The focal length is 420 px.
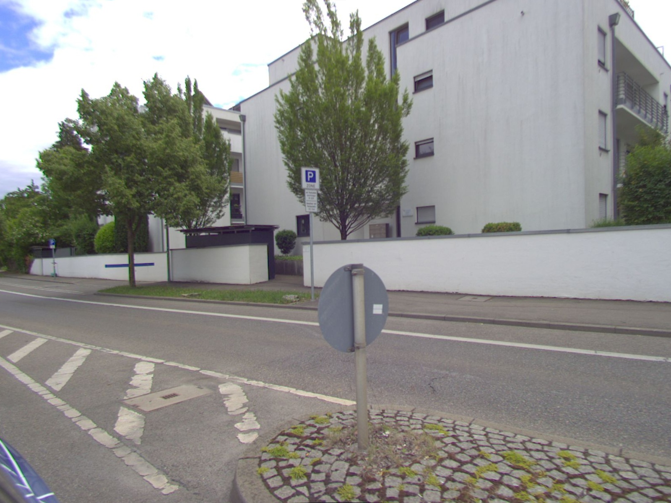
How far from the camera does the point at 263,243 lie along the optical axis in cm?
1813

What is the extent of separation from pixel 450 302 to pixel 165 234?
25.1 metres

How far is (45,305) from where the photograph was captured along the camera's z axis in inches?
567

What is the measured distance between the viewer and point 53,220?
1755 inches

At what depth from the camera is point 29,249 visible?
143 ft

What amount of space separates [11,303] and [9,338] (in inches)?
371

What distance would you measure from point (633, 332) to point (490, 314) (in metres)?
2.33

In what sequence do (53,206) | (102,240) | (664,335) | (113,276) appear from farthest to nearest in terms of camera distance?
(53,206) → (102,240) → (113,276) → (664,335)

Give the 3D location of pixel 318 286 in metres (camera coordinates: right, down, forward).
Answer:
(-0.61, 1.23, 15.07)

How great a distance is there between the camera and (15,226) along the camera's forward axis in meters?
45.7

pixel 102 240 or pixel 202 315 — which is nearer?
pixel 202 315

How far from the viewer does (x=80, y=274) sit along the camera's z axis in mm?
31481

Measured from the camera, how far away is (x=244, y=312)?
416 inches

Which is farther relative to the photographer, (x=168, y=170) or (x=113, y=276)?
(x=113, y=276)

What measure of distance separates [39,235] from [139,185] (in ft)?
116

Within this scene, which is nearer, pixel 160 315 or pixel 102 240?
pixel 160 315

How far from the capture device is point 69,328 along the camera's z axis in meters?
9.09

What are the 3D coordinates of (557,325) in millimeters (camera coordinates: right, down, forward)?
(3949, 1280, 7371)

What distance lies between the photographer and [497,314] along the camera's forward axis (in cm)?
834

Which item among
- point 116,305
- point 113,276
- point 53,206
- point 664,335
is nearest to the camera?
point 664,335

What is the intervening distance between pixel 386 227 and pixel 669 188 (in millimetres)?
12166

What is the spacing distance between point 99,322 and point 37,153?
11.2 meters

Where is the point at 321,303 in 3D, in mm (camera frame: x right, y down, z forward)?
(-375, 1348, 11199)
